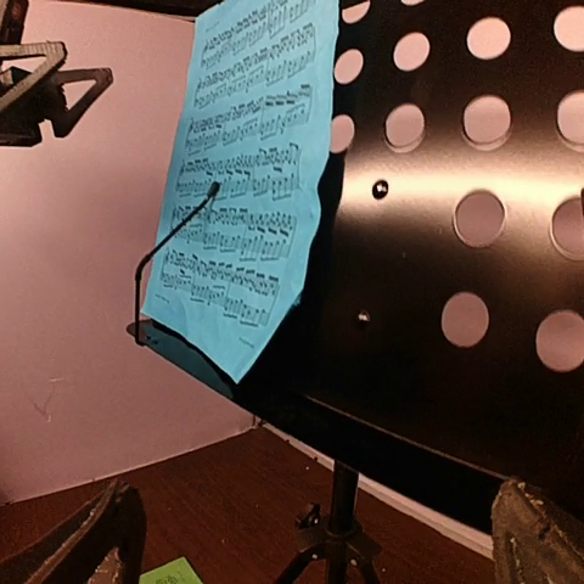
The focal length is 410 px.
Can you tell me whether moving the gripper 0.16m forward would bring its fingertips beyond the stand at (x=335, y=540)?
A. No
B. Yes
B. Yes
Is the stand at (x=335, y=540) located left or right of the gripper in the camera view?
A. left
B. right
B. right
